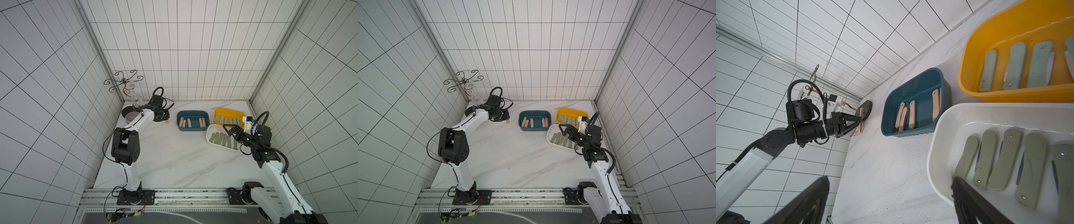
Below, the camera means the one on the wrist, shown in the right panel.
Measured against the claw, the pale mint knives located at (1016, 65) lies right.
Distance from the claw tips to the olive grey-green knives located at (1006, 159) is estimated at 222 millimeters.
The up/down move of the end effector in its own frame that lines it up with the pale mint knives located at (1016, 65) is 55 millimeters up.
